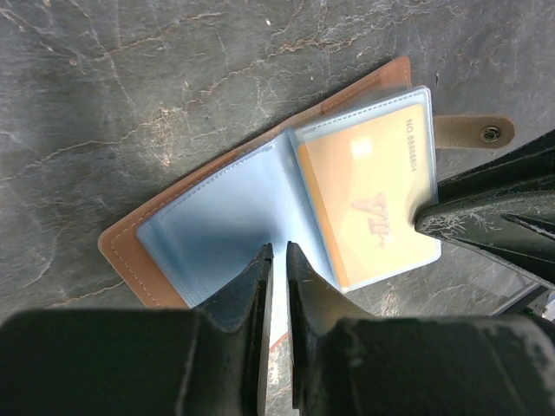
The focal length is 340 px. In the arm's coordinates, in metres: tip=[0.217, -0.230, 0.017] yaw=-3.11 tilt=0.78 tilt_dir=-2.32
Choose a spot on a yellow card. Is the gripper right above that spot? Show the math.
Yellow card: pixel (368, 177)
Going straight down, the gripper lands at: (264, 245)
Gap right in the picture ≈ 0.041 m
Gap up in the picture ≈ 0.032 m
Picture right, in the arm's axes = (cos(yaw), sin(yaw)) = (cos(-3.11), sin(-3.11)) = (-1.000, -0.032)
Picture up, in the arm's axes = (-sin(yaw), cos(yaw)) = (0.032, -1.000)
Move = gap right × picture right + gap up × picture up = 0.041 × (-1.000, -0.032) + 0.032 × (0.032, -1.000) = (-0.040, -0.033) m
New position = tip + move = (0.217, -0.230) + (-0.040, -0.033) = (0.177, -0.263) m
Length of the move = √((-0.040)² + (-0.033)²) = 0.052 m
Lined up (within 0.02 m)? 0.052 ≥ 0.02, so no
